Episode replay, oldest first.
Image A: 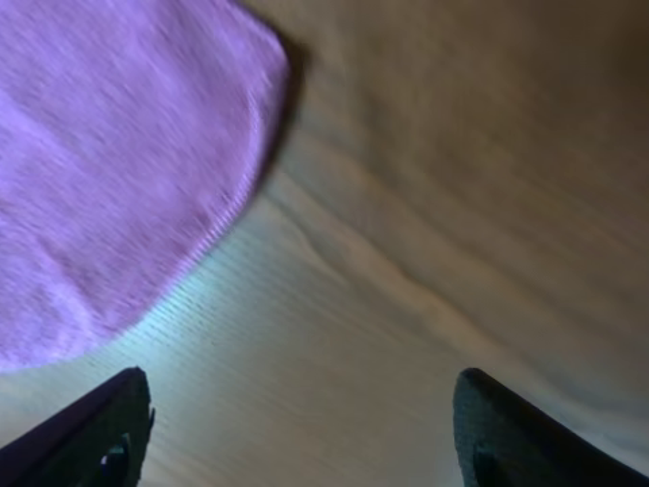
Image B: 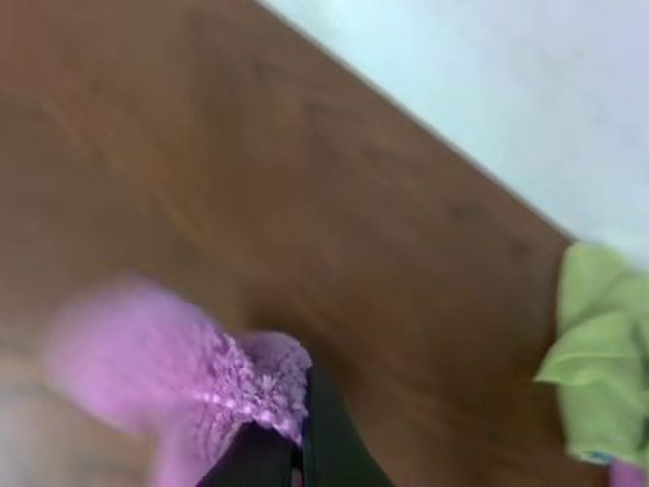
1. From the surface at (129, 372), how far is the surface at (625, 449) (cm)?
Approximately 49.8 cm
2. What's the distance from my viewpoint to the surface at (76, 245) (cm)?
Approximately 42.4 cm
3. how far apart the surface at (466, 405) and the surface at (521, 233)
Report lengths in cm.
Approximately 25.4 cm
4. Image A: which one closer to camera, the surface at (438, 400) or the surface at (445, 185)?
The surface at (445, 185)
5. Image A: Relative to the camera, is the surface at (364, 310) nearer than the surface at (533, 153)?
No
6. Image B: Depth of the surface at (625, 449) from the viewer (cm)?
Approximately 46.3 cm
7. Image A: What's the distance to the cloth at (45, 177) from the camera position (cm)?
Approximately 19.9 cm
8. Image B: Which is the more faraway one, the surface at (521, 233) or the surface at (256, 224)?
The surface at (521, 233)
